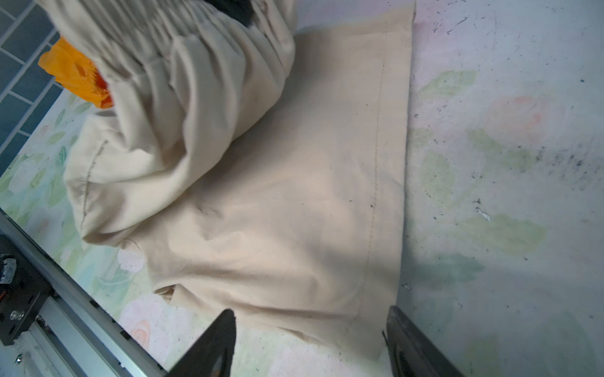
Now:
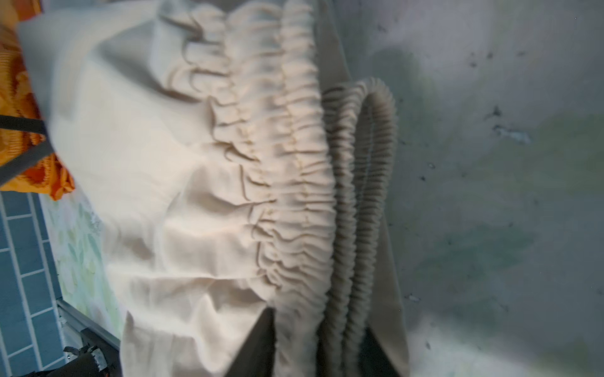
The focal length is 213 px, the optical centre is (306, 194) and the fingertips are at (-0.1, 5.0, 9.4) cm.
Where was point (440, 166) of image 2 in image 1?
[445, 215]
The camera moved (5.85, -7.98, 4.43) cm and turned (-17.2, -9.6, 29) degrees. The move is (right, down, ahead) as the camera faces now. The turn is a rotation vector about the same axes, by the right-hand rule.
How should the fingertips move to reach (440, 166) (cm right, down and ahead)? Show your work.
Same point in image 1: (445, 215)
Lens distortion: small
Corrected for the turn = (445, 215) rotated by (17.2, 9.6, -29) degrees = (488, 54)
Disparity in y = 54 - 166 = -112 px
Pixels from centre = 54 - 194 = -140 px
Depth = (focal length * move down - pixels from centre * move ahead) / disparity = (213 * (-7.98) - (-140) * 4.43) / (-112) = (-1699.74 - (-620.2)) / (-112) = -1079.54 / (-112) = 9.6 cm
Right of the camera = (x - centre x) * depth / focal length = (440 - 306) * 9.6 / 213 = 6.0 cm
Down from the camera = (y - centre y) * depth / focal length = (166 - 194) * 9.6 / 213 = -1.3 cm
From the fingertips = (right, down, depth) - fingertips = (6.0, -1.3, 9.6) - (-0.1, 5.0, 9.4) = (6.1, -6.3, 0.2) cm
Would closing now pinch that exact spot? no
